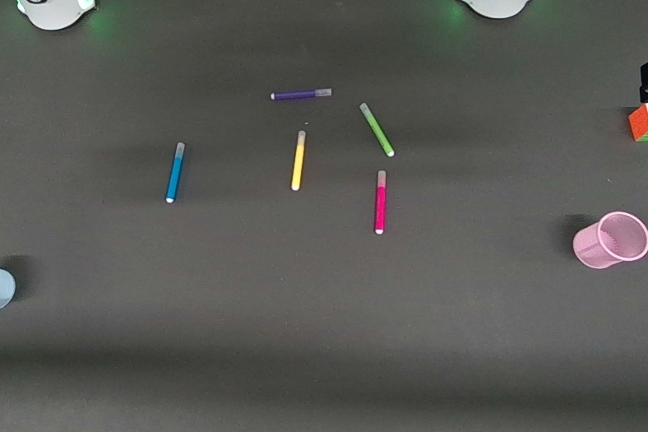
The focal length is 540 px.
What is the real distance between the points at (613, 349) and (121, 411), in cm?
89.8
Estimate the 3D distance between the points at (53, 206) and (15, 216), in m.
0.082
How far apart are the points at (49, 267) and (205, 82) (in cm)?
50.9
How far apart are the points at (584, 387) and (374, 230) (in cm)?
45.2
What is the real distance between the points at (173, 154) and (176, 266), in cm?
24.0
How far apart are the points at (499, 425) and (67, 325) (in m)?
0.806
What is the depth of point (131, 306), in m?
1.036
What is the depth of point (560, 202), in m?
1.067
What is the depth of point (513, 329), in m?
0.988
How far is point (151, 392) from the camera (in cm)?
98.3
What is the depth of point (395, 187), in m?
1.096
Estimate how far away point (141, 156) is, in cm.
114.8
